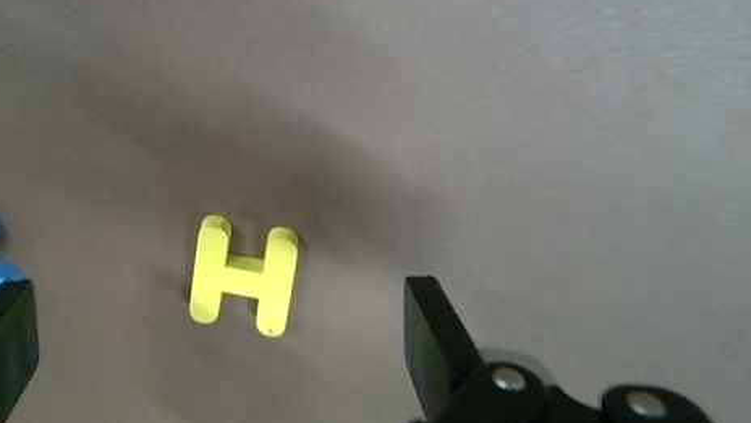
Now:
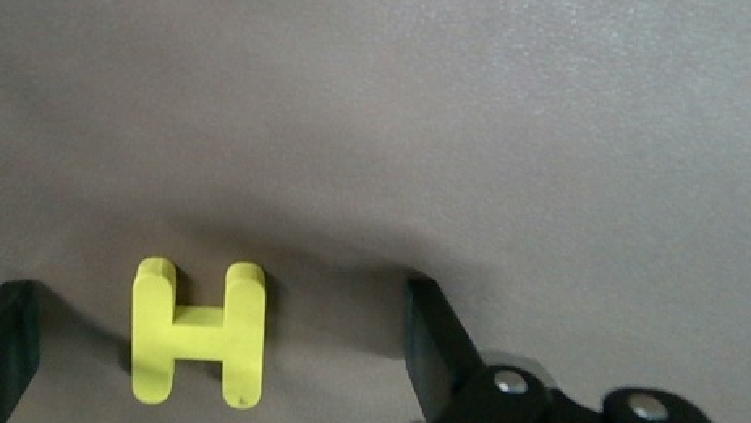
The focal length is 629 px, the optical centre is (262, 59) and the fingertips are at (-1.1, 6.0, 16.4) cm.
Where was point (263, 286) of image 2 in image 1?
[296, 246]
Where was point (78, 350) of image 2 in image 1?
[150, 275]
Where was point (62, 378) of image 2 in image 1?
[135, 295]
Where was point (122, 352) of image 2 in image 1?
[183, 281]
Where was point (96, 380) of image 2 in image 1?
[161, 298]
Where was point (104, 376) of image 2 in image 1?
[168, 297]
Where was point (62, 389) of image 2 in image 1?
[134, 304]
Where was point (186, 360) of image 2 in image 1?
[232, 294]
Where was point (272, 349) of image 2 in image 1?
[300, 290]
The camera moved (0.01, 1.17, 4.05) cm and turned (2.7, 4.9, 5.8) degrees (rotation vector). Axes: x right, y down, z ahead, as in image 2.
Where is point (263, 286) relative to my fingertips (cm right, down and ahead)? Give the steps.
Match in image 1: (296, 246)
Lens distortion: small
With the camera's turn undone = (296, 246) rotated by (-2.7, -4.9, -5.8) degrees = (263, 276)
Parallax in y = 276 - 286 = -10 px
Pixels from centre = 276 - 59 = 217 px
Depth = (focal length · move down - pixels from centre · move ahead) / parallax = (629 · 1.17 - 217 · 4.05) / (-10) = (735.93 - 878.85) / (-10) = -142.92 / (-10) = 14.3 cm
Right of the camera = (x - centre x) · depth / focal length = (263 - 262) · 14.3 / 629 = 0.0 cm
Down from the camera = (y - centre y) · depth / focal length = (286 - 59) · 14.3 / 629 = 5.2 cm
Offset = (right, down, depth) - fingertips = (0.0, 5.2, 14.3) - (-1.1, 6.0, 16.4) = (1.1, -0.8, -2.1) cm
Between the fingers? maybe
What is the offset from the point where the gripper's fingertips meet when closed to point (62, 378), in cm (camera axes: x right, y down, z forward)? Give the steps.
Match in image 1: (135, 295)
Lens distortion: too large to triangulate
Depth by eye ≈ 14.7 cm
Right of the camera = (x - centre x) · depth / focal length = (62 - 262) · 14.7 / 629 = -4.7 cm
Down from the camera = (y - centre y) · depth / focal length = (378 - 59) · 14.7 / 629 = 7.5 cm
Offset = (right, down, depth) - fingertips = (-4.7, 7.5, 14.7) - (-1.1, 6.0, 16.4) = (-3.6, 1.5, -1.7) cm
Between the fingers? maybe
